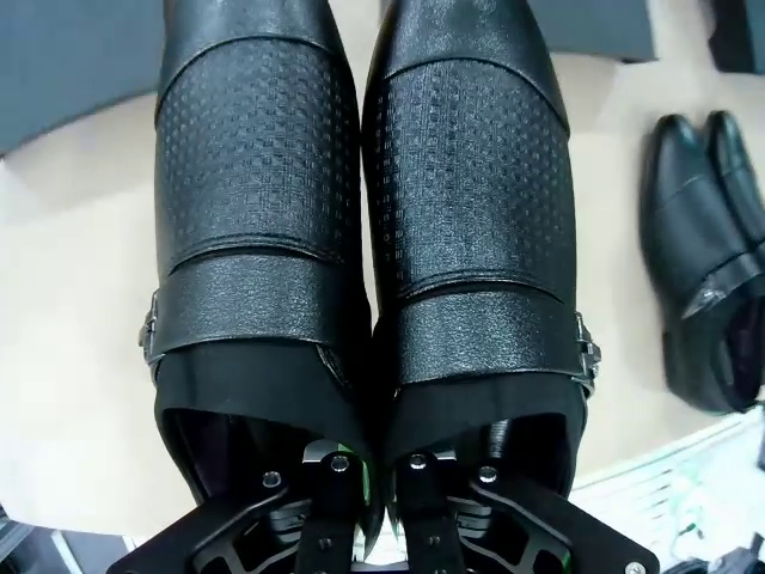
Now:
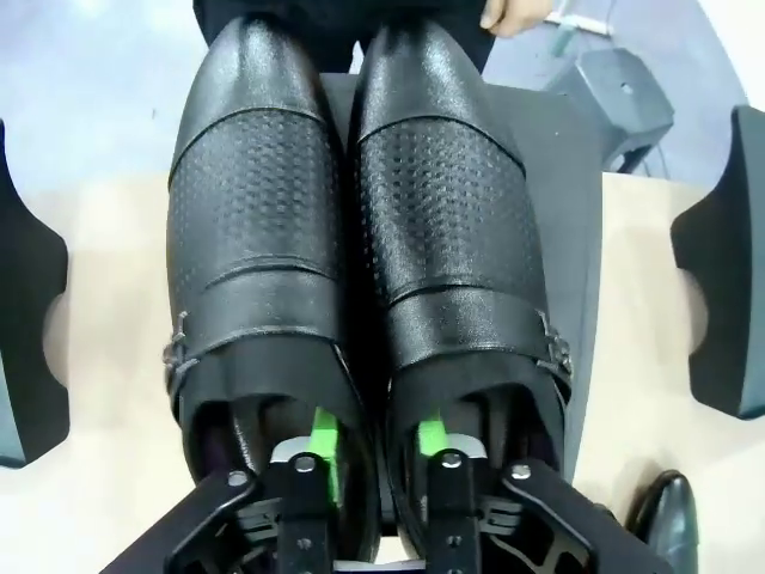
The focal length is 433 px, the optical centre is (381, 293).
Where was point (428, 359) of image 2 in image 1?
moved
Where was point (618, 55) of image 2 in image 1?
out of view
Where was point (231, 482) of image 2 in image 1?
on the gripper
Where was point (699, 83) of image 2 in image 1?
out of view
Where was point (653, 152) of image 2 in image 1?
out of view
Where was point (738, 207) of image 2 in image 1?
out of view
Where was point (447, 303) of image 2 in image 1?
moved
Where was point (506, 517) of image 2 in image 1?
on the gripper
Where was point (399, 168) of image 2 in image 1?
moved
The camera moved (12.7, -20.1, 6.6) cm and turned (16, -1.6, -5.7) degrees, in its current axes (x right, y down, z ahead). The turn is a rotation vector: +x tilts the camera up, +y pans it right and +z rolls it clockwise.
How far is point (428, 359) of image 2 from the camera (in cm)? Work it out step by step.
In image 1: it moved, so can't triangulate
Depth: about 12.9 cm
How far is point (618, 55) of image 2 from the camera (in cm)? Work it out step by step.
In image 1: out of view, so can't triangulate
Depth: about 93.0 cm
